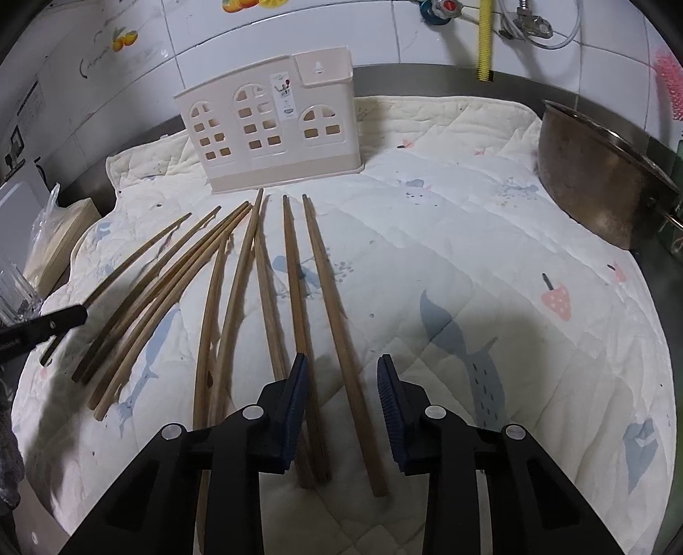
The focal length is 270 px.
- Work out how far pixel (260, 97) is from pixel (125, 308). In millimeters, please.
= 237
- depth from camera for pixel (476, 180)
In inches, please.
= 9.7
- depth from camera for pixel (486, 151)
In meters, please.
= 0.299
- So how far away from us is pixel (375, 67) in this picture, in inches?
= 11.4
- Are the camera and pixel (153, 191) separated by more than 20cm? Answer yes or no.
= Yes
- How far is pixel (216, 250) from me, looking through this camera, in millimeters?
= 225
